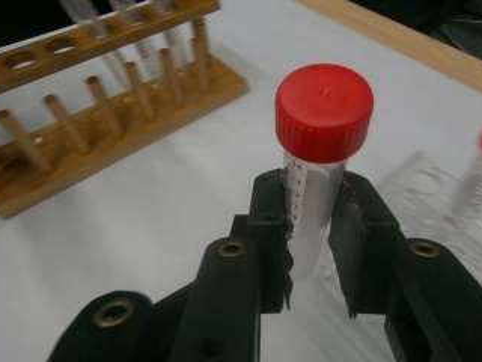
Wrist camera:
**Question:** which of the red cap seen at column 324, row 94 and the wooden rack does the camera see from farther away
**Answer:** The wooden rack

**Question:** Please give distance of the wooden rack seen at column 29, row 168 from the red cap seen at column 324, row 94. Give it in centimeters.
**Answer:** Approx. 29.4 cm

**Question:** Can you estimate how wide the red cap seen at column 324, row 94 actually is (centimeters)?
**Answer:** Approx. 1.6 cm

